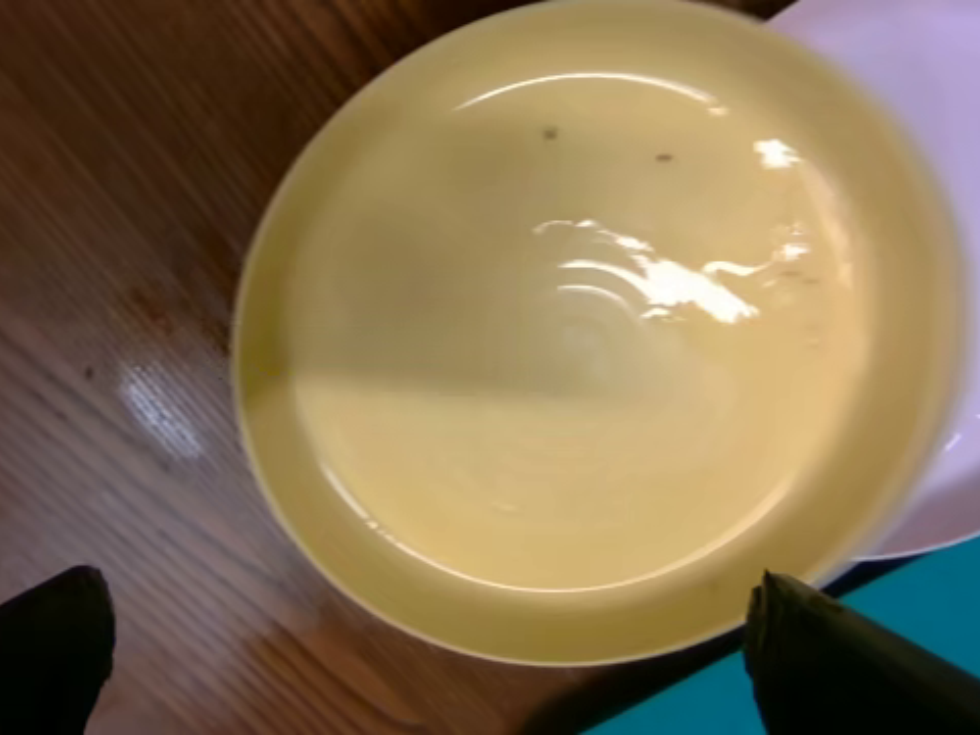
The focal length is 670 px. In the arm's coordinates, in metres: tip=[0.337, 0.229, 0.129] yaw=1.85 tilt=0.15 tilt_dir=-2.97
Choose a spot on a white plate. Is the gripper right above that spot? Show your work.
White plate: pixel (968, 62)
Going straight down, the gripper lands at: (420, 360)
Offset right in the picture: about 0.159 m
Offset up in the picture: about 0.092 m
Picture right, in the arm's axes = (cos(yaw), sin(yaw)) = (cos(1.85), sin(1.85)) = (-0.276, 0.961)
Picture up, in the arm's axes = (-sin(yaw), cos(yaw)) = (-0.961, -0.276)
Move = offset right * picture right + offset up * picture up = 0.159 * (-0.276, 0.961) + 0.092 * (-0.961, -0.276) = (-0.132, 0.127) m
Target = tip + move = (0.337, 0.229) + (-0.132, 0.127) = (0.205, 0.356) m
Length of the move = sqrt((-0.132)^2 + 0.127^2) = 0.183 m
Lined up (within 0.02 m)? 0.183 >= 0.02, so no
